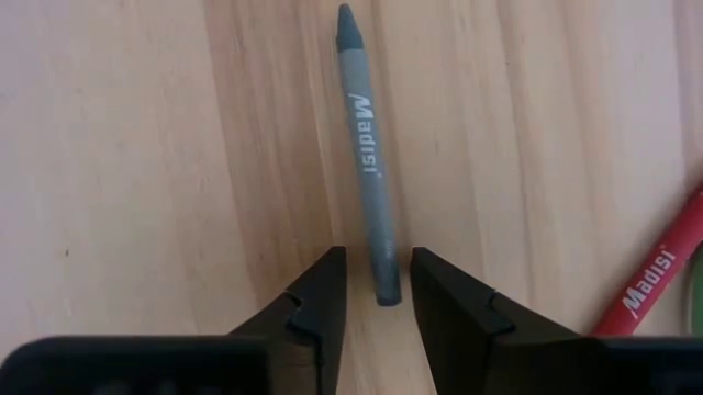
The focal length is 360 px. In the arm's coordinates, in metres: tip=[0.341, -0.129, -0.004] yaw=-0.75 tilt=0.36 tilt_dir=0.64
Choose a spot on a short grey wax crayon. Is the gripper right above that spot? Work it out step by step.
Short grey wax crayon: pixel (366, 165)
Going straight down, the gripper lands at: (383, 261)
Offset right in the image ≈ -0.006 m
Offset up in the image ≈ 0.029 m
Image right, in the arm's axes = (cos(yaw), sin(yaw)) = (cos(-0.75), sin(-0.75)) = (0.732, -0.682)
Image up, in the arm's axes = (-sin(yaw), cos(yaw)) = (0.682, 0.732)
Move = offset right × image right + offset up × image up = -0.006 × (0.732, -0.682) + 0.029 × (0.682, 0.732) = (0.015, 0.025) m
Goal = tip + move = (0.341, -0.129) + (0.015, 0.025) = (0.356, -0.104) m
Distance to move = √(0.015² + 0.025²) = 0.029 m
Lined up (within 0.02 m)? 0.029 ≥ 0.02, so no
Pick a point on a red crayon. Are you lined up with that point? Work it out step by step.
Red crayon: pixel (658, 273)
Going straight down, the gripper lands at: (383, 261)
Offset right in the image ≈ 0.088 m
Offset up in the image ≈ -0.005 m
Image right, in the arm's axes = (cos(yaw), sin(yaw)) = (cos(-0.75), sin(-0.75)) = (0.732, -0.682)
Image up, in the arm's axes = (-sin(yaw), cos(yaw)) = (0.682, 0.732)
Move = offset right × image right + offset up × image up = 0.088 × (0.732, -0.682) + (-0.005) × (0.682, 0.732) = (0.061, -0.064) m
Goal = tip + move = (0.341, -0.129) + (0.061, -0.064) = (0.402, -0.193) m
Distance to move = √(0.061² + (-0.064)²) = 0.088 m
Lined up (within 0.02 m)? 0.088 ≥ 0.02, so no
